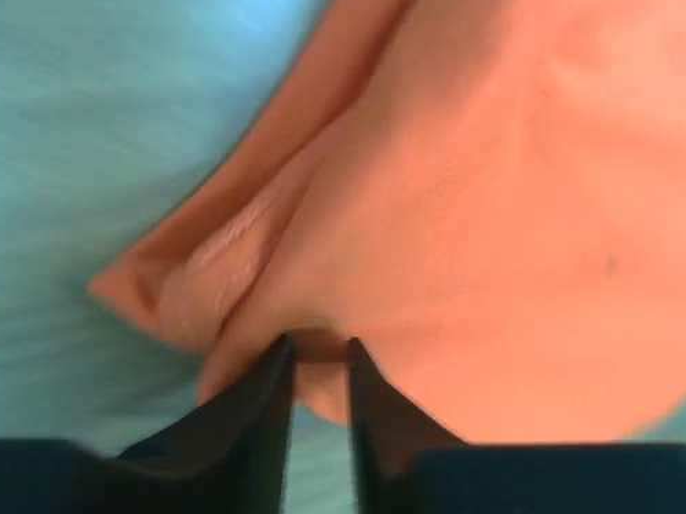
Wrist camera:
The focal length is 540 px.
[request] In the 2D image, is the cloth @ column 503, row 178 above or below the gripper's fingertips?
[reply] above
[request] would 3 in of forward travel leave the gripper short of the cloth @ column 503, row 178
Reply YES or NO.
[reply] NO
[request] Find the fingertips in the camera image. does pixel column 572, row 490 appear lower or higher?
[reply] lower
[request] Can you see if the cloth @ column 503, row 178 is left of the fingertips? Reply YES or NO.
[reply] NO
